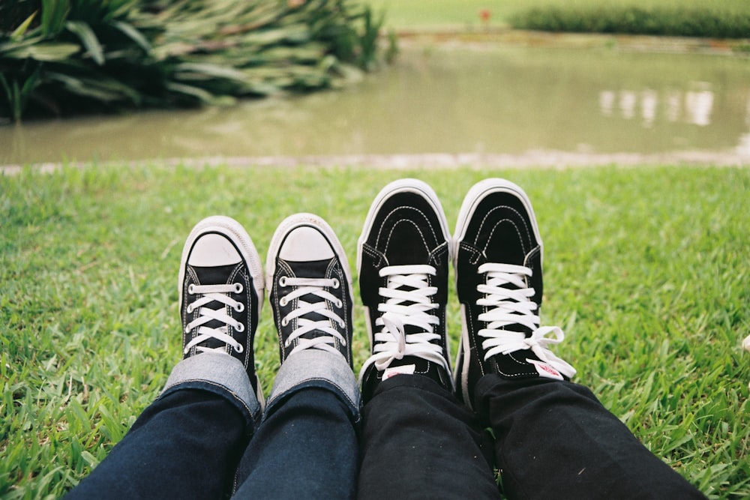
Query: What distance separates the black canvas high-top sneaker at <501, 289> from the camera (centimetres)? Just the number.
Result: 83.0
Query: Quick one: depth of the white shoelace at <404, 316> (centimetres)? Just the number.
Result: 80.1
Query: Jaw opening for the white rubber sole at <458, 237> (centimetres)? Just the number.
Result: 10.9
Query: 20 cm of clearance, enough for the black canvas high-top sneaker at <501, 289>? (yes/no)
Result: Yes.
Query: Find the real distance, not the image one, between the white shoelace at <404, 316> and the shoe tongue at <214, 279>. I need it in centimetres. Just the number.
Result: 22.6
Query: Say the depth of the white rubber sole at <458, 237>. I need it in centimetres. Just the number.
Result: 89.2
